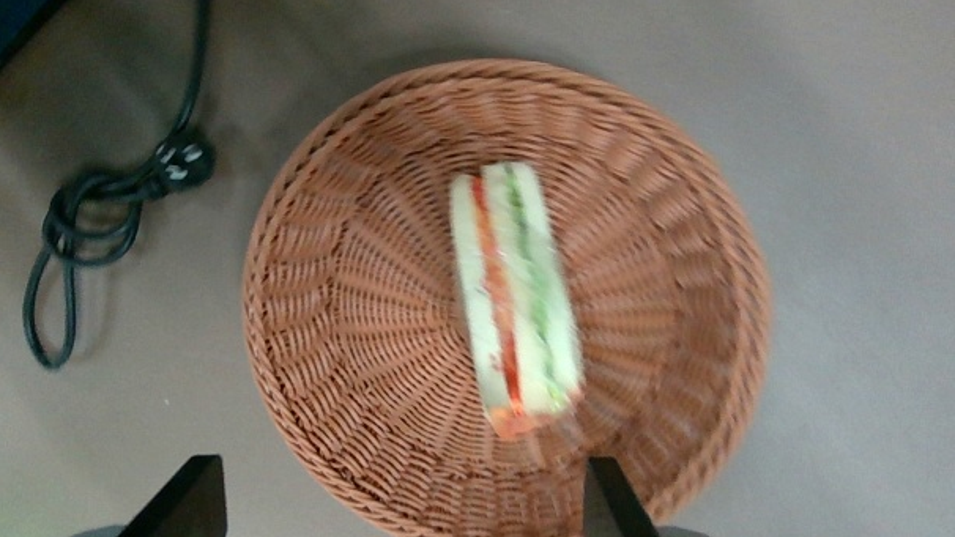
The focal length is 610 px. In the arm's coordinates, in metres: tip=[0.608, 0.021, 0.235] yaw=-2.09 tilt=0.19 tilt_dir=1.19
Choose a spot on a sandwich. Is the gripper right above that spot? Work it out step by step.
Sandwich: at (514, 298)
Spot straight below the gripper: (477, 331)
Offset right in the picture ≈ 0.015 m
Offset up in the picture ≈ 0.013 m
Picture right, in the arm's axes = (cos(yaw), sin(yaw)) = (cos(-2.09), sin(-2.09)) = (-0.496, -0.868)
Picture up, in the arm's axes = (-sin(yaw), cos(yaw)) = (0.868, -0.496)
Move = offset right × picture right + offset up × picture up = 0.015 × (-0.496, -0.868) + 0.013 × (0.868, -0.496) = (0.004, -0.019) m
Target = tip + move = (0.608, 0.021) + (0.004, -0.019) = (0.612, 0.002) m
Length of the move = √(0.004² + (-0.019)²) = 0.019 m
Lined up (within 0.02 m)? 0.019 < 0.02, so yes
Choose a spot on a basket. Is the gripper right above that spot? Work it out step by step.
Basket: at (342, 293)
Spot straight below the gripper: (477, 331)
Offset right in the picture ≈ -0.103 m
Offset up in the picture ≈ -0.008 m (measured in the arm's xy plane; from this camera angle, the point appears above the landing spot)
Picture right, in the arm's axes = (cos(yaw), sin(yaw)) = (cos(-2.09), sin(-2.09)) = (-0.496, -0.868)
Picture up, in the arm's axes = (-sin(yaw), cos(yaw)) = (0.868, -0.496)
Move = offset right × picture right + offset up × picture up = -0.103 × (-0.496, -0.868) + (-0.008) × (0.868, -0.496) = (0.044, 0.093) m
Target = tip + move = (0.608, 0.021) + (0.044, 0.093) = (0.652, 0.114) m
Length of the move = √(0.044² + 0.093²) = 0.103 m
Lined up (within 0.02 m)? 0.103 ≥ 0.02, so no
